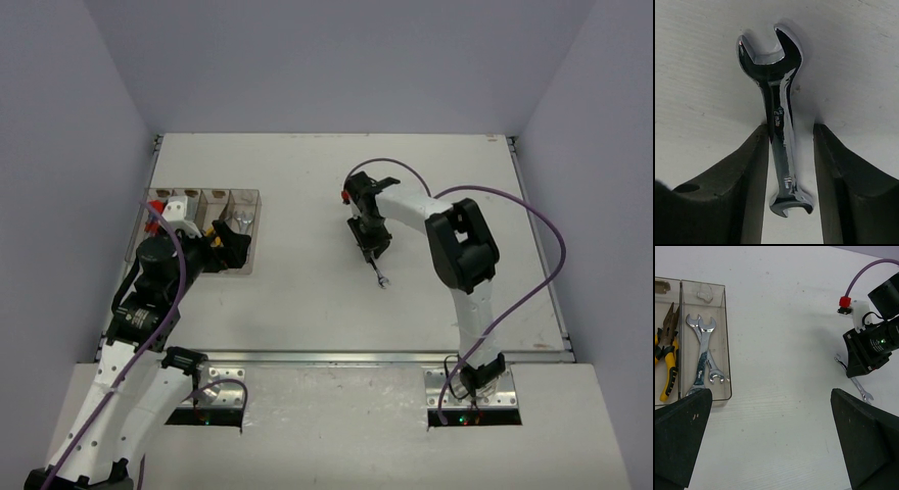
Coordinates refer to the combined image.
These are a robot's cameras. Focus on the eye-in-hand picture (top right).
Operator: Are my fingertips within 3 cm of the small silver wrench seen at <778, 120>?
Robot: yes
